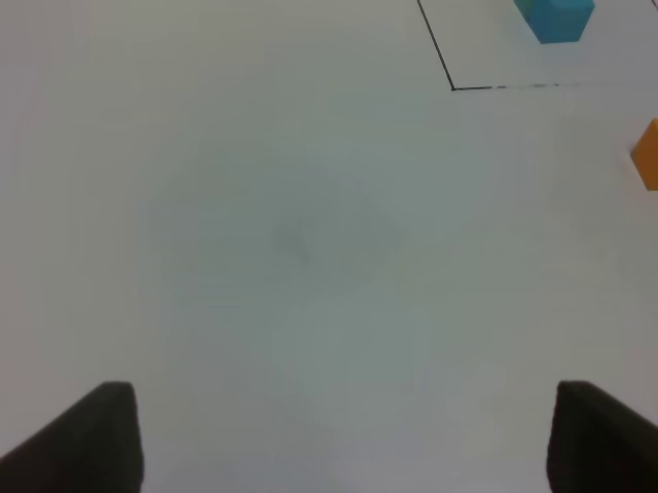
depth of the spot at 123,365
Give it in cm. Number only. 35.1
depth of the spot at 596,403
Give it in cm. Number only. 10.7
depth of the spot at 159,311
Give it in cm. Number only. 37.4
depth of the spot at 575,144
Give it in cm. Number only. 50.3
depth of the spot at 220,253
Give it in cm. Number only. 40.5
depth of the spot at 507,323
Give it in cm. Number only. 38.7
